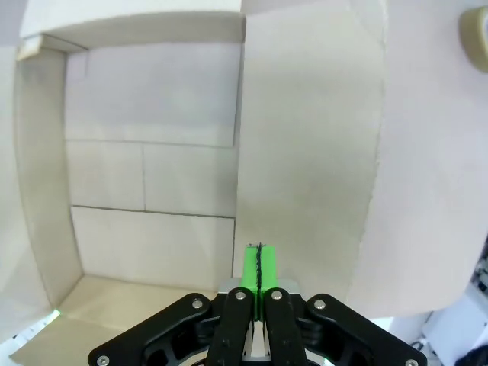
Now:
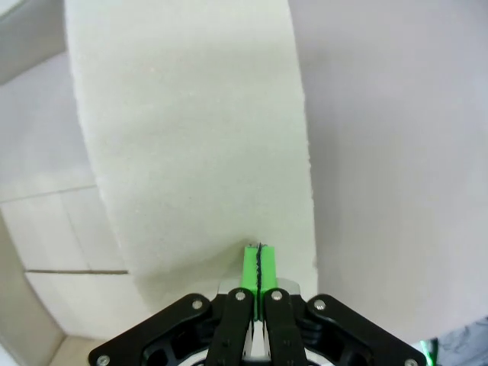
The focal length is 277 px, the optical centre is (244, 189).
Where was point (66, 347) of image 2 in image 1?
[83, 284]
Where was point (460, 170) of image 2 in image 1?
[418, 186]
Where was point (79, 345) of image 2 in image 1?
[96, 284]
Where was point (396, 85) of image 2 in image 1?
[386, 124]
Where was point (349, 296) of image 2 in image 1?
[333, 260]
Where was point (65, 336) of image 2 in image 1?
[83, 273]
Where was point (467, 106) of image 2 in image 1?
[429, 146]
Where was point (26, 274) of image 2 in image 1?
[71, 209]
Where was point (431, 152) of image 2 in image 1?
[400, 169]
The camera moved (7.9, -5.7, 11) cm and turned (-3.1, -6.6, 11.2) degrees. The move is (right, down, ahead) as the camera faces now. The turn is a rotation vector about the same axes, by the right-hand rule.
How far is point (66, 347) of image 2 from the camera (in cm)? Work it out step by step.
Match in image 1: (83, 284)
Lens distortion: too large to triangulate
Depth ≈ 29.1 cm
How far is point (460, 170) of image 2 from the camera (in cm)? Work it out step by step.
Match in image 1: (418, 186)
Lens distortion: too large to triangulate
Depth ≈ 20.1 cm
